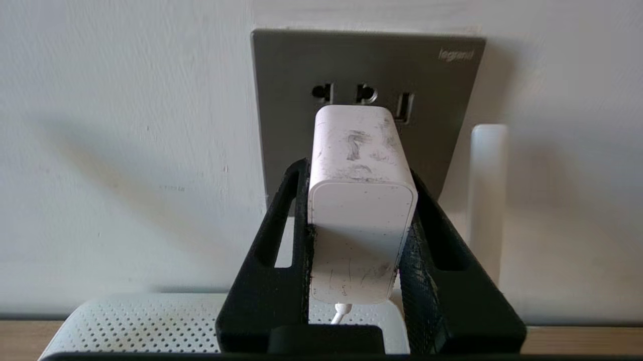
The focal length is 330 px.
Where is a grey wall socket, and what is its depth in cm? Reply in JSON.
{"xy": [366, 65], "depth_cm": 13.0}
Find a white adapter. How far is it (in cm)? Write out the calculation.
Position in the image: (359, 200)
Edge pixels: (308, 213), (414, 213)
Apparent size = 414 − 308 = 106 px
Actual size ≈ 3.1 cm
Distance = focal length × actual size / apparent size = 330 × 3.1 / 106 = 9.7 cm
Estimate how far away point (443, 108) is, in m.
0.14
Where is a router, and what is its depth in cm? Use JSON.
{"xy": [151, 321], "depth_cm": 19.7}
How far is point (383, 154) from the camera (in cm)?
10.3
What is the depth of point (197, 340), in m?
0.19
